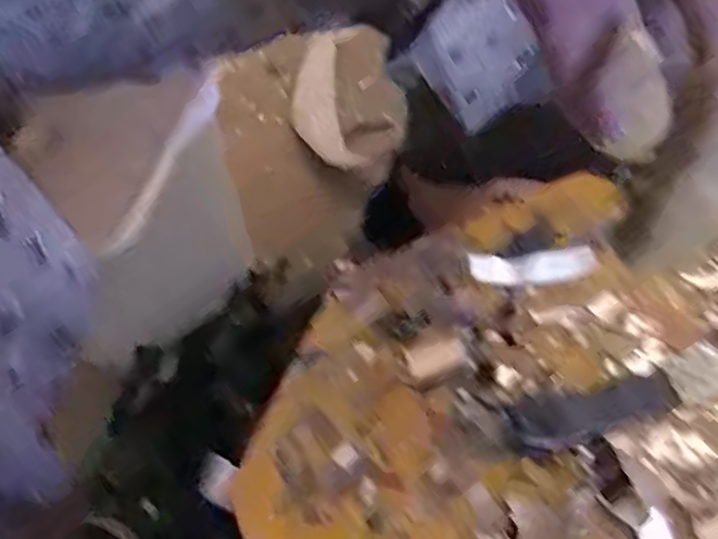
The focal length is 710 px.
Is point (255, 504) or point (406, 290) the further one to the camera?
point (406, 290)

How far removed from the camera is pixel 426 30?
0.392 m

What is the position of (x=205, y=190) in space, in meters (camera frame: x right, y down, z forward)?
(-0.159, -0.082, 0.748)

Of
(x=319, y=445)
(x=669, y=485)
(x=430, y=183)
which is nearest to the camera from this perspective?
(x=669, y=485)

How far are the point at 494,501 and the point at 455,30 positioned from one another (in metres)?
0.250

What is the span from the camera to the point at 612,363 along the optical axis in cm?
30.6

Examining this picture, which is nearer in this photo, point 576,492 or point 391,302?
point 576,492

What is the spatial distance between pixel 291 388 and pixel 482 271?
109 mm

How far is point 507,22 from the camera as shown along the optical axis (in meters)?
0.387

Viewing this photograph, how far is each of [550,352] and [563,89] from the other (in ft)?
0.537

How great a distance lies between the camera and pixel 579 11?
0.166m

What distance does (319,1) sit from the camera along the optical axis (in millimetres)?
416

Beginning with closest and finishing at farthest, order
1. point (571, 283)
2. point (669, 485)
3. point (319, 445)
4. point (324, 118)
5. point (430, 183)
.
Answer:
point (669, 485), point (319, 445), point (571, 283), point (430, 183), point (324, 118)

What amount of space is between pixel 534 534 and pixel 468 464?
0.036m

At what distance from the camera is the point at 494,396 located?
0.299 meters

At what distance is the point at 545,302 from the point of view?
0.335 m

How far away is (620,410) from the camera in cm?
28.9

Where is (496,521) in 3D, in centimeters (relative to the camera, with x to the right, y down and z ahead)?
(5.2, 9.4, 26.5)

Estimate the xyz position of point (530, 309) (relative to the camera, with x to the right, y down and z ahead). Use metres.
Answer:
(0.081, 0.019, 0.334)

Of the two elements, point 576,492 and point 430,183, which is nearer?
point 576,492

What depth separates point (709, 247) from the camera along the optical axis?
35.0cm

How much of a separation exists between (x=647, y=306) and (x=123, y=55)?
1.230ft

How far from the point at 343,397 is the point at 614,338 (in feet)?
0.405
